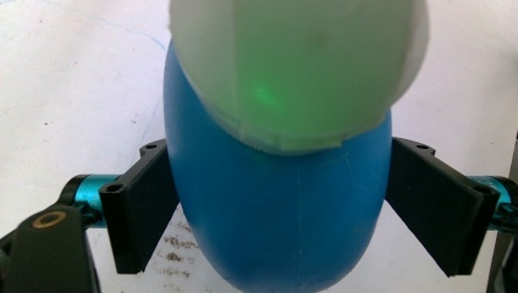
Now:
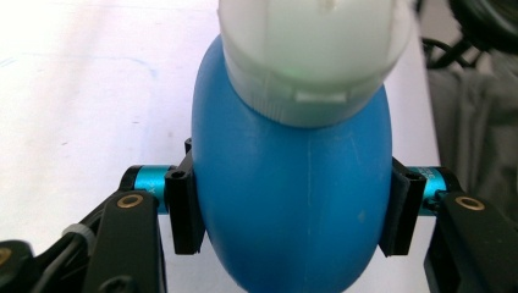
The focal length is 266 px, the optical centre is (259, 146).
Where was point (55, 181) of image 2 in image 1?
[25, 167]
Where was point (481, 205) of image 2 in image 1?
on the gripper
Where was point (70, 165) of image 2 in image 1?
[46, 152]
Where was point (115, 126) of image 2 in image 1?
[109, 119]
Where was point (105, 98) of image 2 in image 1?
[107, 79]
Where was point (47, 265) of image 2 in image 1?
on the gripper
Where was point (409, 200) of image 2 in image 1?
on the gripper
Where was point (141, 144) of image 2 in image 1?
[133, 151]
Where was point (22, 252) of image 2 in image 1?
on the gripper
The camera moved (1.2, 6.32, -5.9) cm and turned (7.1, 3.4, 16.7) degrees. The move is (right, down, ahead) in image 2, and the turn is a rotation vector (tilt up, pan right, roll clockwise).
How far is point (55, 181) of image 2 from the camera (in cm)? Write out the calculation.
In image 1: (25, 167)
Lens distortion: small
Corrected for the turn = (25, 167) rotated by (-7.1, -3.4, -16.7) degrees = (9, 278)
Parallax in y = 278 - 181 = 97 px
Pixels from centre = 278 - 146 = 132 px
Depth = (focal length × move down - pixels from centre × move ahead) / parallax = (266 × 6.32 - 132 × (-5.9)) / 97 = (1681.12 - (-778.8)) / 97 = 2459.92 / 97 = 25.4 cm
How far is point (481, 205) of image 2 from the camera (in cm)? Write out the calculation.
In image 1: it moves with the camera, so can't triangulate
Depth by eye ≈ 7.1 cm
